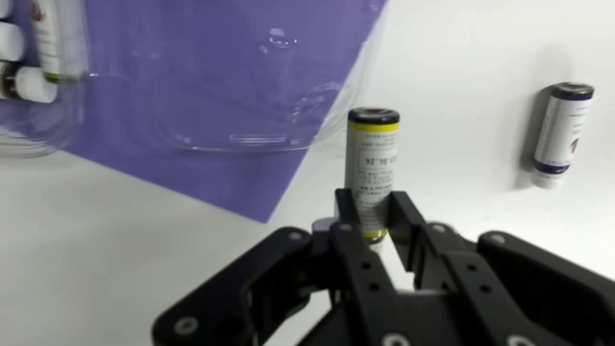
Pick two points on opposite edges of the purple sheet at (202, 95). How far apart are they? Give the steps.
Actual span: about 16.5 cm
Edge pixels: (88, 82), (328, 111)
Apparent span = sqrt((328 - 88)^2 + (111 - 82)^2) = 242 px
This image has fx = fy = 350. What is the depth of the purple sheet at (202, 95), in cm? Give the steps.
Distance from the camera = focal length * actual span / apparent span = 350 * 16.5 / 242 = 23.9 cm
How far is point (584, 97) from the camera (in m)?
0.240
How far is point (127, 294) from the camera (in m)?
0.342
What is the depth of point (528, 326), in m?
0.074
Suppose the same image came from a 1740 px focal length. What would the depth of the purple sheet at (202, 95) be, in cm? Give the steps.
Distance from the camera = focal length * actual span / apparent span = 1740 * 16.5 / 242 = 118.6 cm
